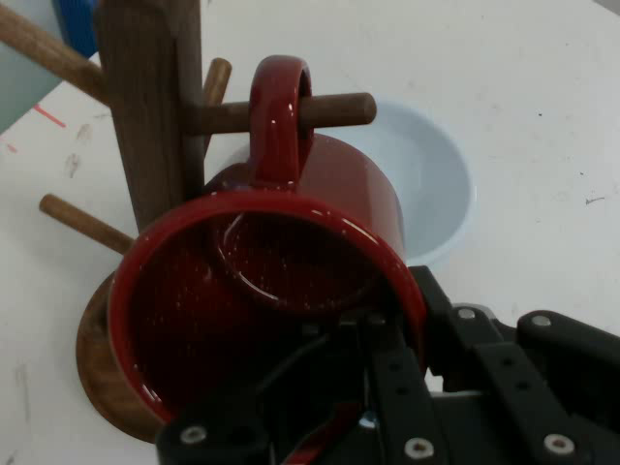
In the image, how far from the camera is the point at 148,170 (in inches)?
7.97

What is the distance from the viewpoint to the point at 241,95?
0.583 meters

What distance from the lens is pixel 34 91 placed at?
71.4 centimetres

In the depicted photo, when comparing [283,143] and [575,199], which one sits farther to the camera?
[575,199]

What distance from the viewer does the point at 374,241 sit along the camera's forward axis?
0.151 metres

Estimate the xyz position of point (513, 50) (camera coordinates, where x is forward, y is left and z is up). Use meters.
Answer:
(0.690, -0.237, 0.212)

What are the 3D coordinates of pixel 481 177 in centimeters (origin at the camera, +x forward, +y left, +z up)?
(58.9, -17.2, 5.4)

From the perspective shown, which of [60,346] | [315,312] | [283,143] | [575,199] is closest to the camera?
[283,143]

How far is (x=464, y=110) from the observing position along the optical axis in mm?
629

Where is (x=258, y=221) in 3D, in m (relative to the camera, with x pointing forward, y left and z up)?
(0.222, 0.020, 0.004)

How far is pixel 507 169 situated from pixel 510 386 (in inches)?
20.71

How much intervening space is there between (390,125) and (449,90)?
189mm

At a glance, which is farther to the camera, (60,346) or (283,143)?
(60,346)

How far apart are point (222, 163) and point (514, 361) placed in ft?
1.466

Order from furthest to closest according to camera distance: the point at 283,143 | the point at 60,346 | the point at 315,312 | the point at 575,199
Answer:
the point at 575,199 > the point at 60,346 > the point at 315,312 > the point at 283,143

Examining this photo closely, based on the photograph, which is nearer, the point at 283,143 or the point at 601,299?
the point at 283,143

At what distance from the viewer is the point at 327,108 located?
0.164 meters

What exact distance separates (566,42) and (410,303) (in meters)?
0.675

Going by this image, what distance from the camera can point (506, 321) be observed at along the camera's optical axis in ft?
1.682

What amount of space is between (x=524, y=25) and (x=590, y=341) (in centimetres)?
67.0

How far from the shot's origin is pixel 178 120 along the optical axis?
0.600 feet

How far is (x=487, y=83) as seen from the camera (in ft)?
2.152

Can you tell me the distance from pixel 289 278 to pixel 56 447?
269 mm
